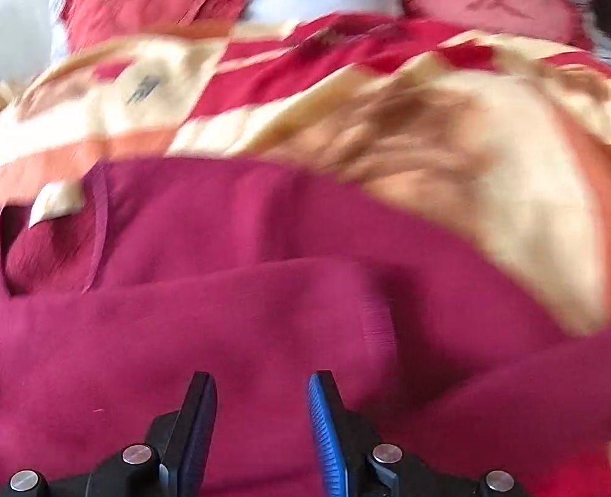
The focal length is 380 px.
3D dist the spot at (6,58) to the spot at (391,214): 61 inches.
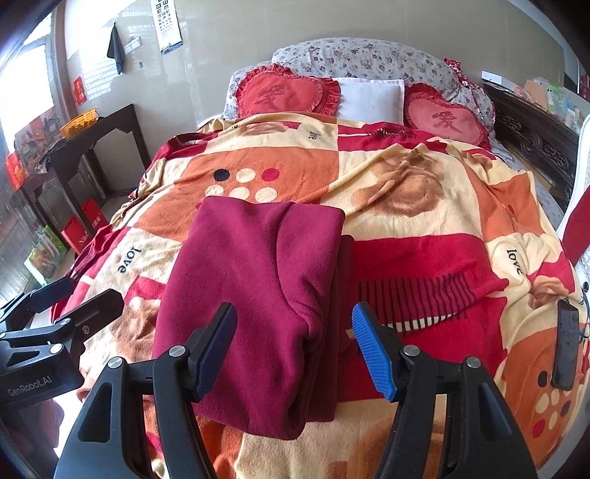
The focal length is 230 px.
3D dist the spot at (259,257) to the spot at (407,85): 39 inches.
